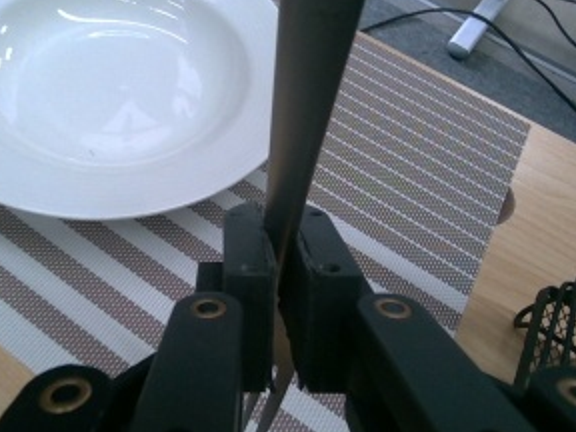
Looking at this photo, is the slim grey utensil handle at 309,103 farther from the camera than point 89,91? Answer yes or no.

No.

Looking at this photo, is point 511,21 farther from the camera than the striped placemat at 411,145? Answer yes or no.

Yes.

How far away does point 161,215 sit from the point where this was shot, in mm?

221 millimeters, roughly.

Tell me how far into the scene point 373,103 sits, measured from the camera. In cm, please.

Depth: 29.6 centimeters.

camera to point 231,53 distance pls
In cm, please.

26.2 centimeters from the camera.

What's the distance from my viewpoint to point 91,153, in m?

0.221 meters.

